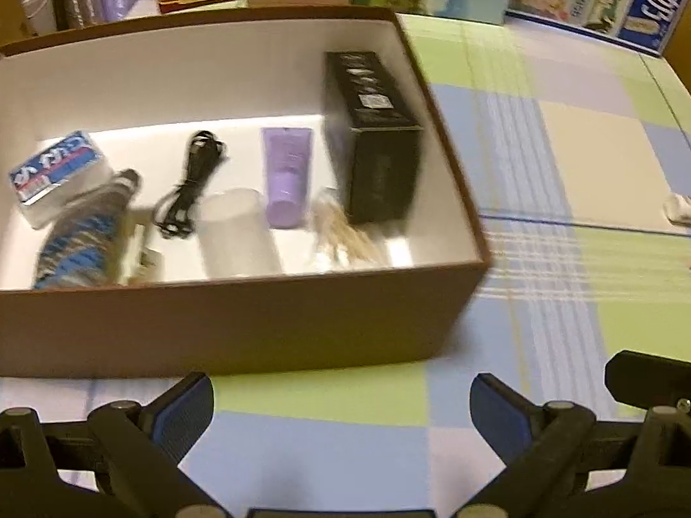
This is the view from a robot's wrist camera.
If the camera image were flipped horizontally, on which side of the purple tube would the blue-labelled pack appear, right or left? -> right
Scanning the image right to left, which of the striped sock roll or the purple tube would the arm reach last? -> the striped sock roll
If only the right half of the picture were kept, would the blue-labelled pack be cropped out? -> yes
